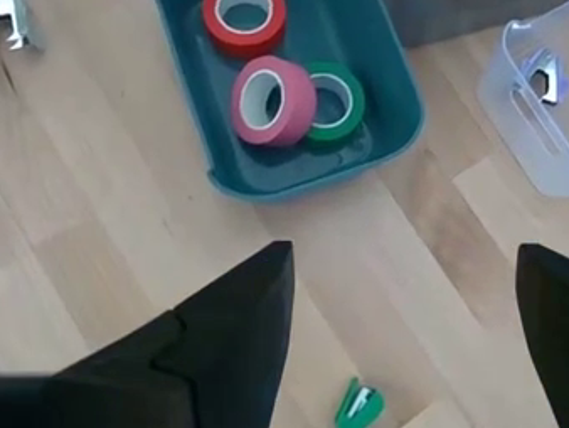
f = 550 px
Question: does the red roll seen at 244,10 fall within 50 cm of gripper tips
Yes or no?
Answer: yes

Question: Shift the hand to face the bin seen at 278,41: how much over and up or down?
Answer: 7.4 cm to the left and 0.3 cm up.

Question: Follow the gripper's pointing line: does it get within 2 cm of the green roll seen at 335,107? Yes or no?
Answer: no

Question: Should the hand be moved left or right to match up with the pink roll seen at 273,100?
Answer: Left, as far as I can tell.

Question: How much more must the gripper move forward for its fingers to be level with the green roll seen at 335,107?
Answer: The green roll seen at 335,107: 32.2 cm.

